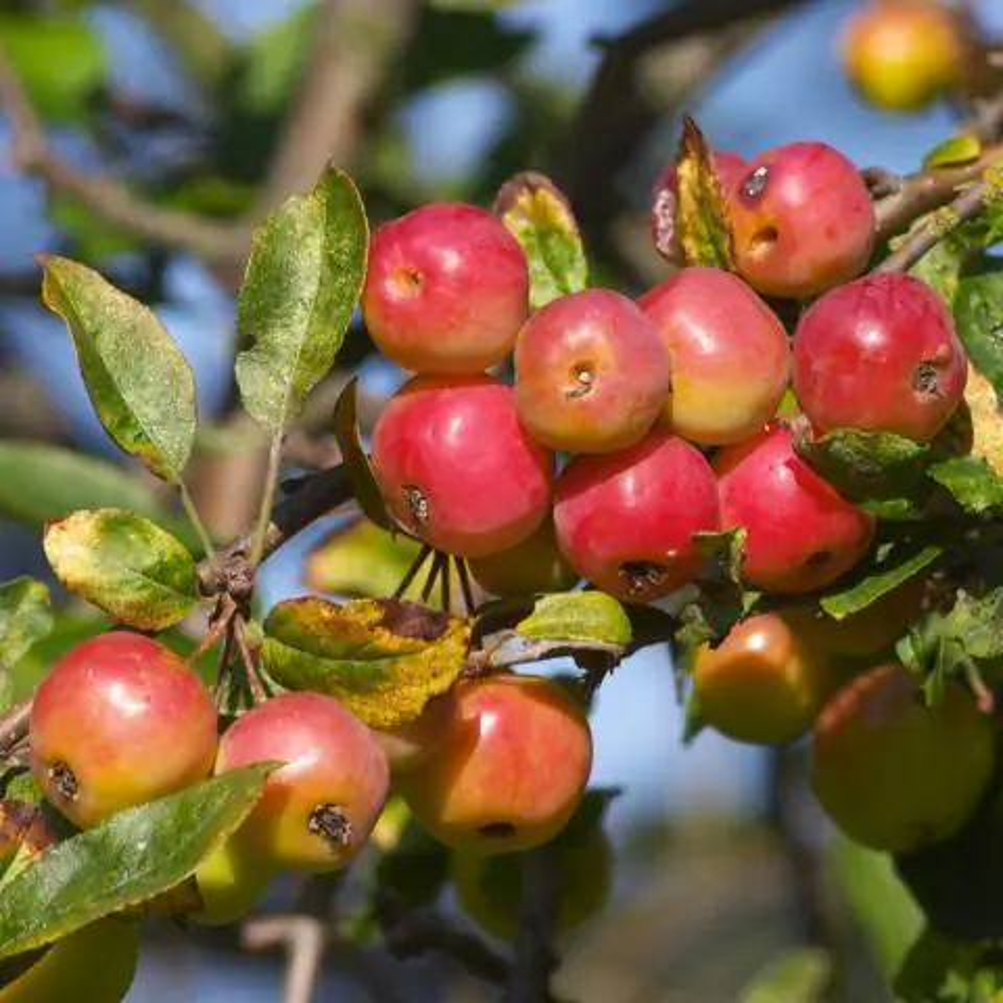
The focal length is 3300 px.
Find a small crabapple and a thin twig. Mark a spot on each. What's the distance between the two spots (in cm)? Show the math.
Small crabapple: at (502, 765), depth ≈ 53.3 cm
Thin twig: at (937, 228), depth ≈ 58.4 cm
Gap in the image plane ≈ 11.9 cm
Depth gap = 58.4 − 53.3 = 5.1 cm
Total distance = √(gap in the image plane² + depth gap²) = √(11.9² + 5.1²) = 12.9 cm
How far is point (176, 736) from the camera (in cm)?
49.9
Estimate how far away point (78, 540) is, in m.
0.53
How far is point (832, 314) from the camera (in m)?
0.54
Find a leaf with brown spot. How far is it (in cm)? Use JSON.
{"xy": [366, 655], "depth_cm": 51.6}
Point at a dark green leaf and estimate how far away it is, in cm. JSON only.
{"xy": [299, 297], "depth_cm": 54.4}
